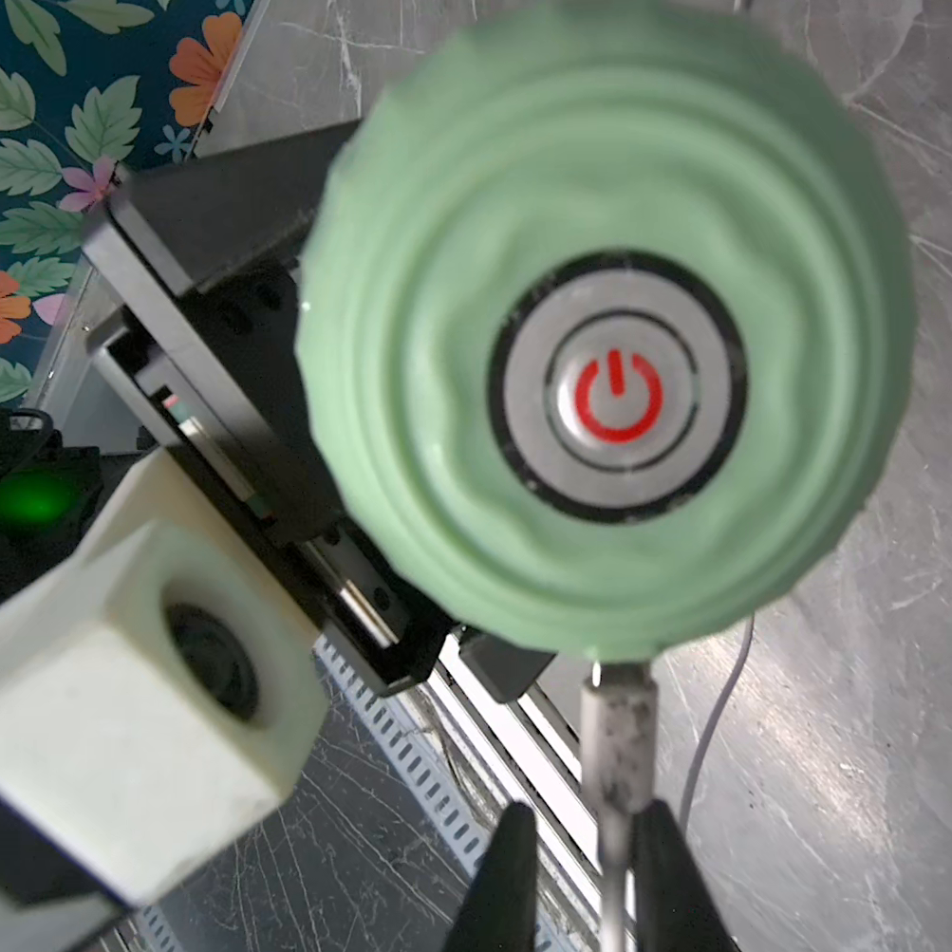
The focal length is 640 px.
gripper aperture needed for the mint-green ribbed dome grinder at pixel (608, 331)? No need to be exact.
About 0.07m
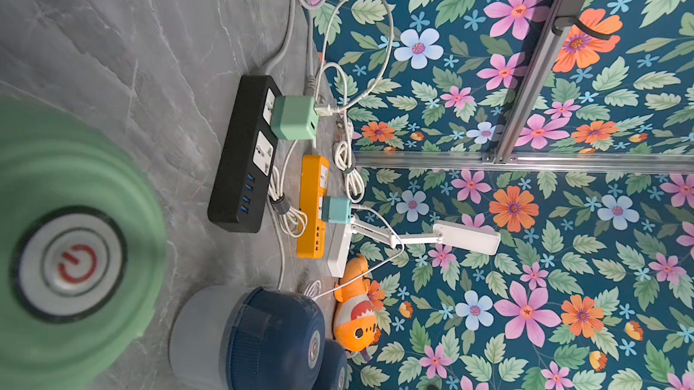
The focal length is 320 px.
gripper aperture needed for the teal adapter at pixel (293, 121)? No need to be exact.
About 0.05m
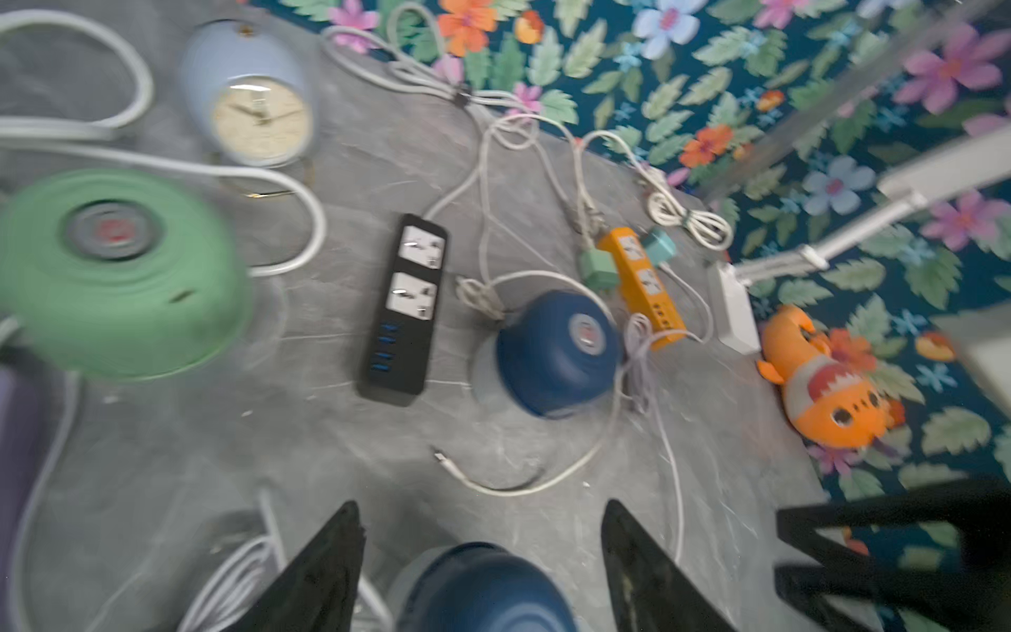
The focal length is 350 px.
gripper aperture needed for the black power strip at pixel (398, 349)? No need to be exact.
About 0.04m
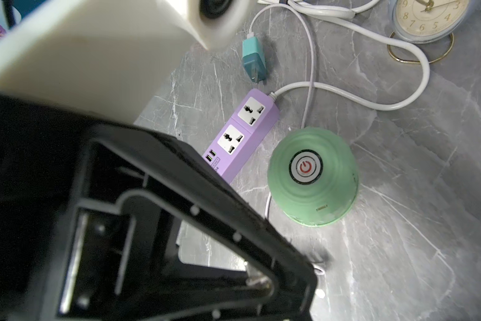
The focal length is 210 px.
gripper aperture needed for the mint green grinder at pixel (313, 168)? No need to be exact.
About 0.08m
